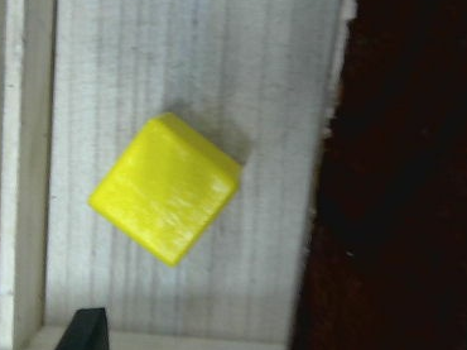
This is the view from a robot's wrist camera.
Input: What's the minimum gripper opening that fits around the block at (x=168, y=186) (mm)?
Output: ~49 mm
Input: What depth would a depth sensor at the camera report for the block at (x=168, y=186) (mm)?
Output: ~258 mm
